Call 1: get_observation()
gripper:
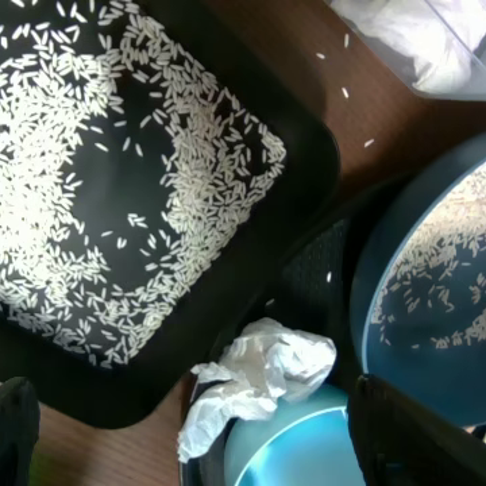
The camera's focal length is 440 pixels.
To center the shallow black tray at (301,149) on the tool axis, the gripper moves 5.7 centimeters right and 1.5 centimeters up.
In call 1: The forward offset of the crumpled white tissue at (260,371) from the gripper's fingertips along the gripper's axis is 11.5 centimeters.
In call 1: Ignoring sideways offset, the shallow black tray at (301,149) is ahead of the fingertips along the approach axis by 16.2 centimeters.
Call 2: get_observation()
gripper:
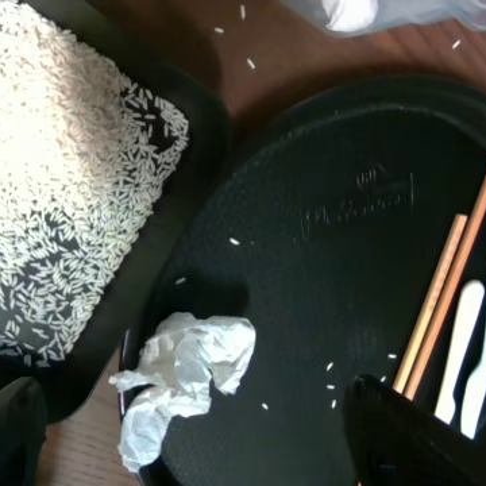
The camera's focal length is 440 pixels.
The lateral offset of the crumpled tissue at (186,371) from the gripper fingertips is 0.4 centimeters left.
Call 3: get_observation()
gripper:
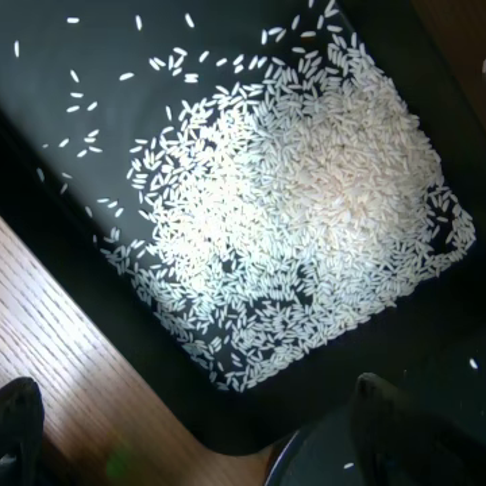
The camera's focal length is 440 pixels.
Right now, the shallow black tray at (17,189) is 16.5 centimeters from the gripper tips.
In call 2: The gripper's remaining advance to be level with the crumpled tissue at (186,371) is 11.0 centimeters.
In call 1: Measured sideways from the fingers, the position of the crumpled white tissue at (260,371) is 3.6 centimeters right.
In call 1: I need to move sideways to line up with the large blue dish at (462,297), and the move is 17.8 centimeters right.
